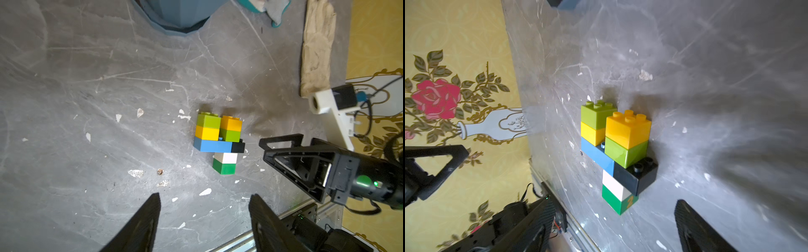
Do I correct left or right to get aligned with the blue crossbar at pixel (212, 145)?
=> right
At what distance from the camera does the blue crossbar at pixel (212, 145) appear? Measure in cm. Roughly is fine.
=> 24 cm
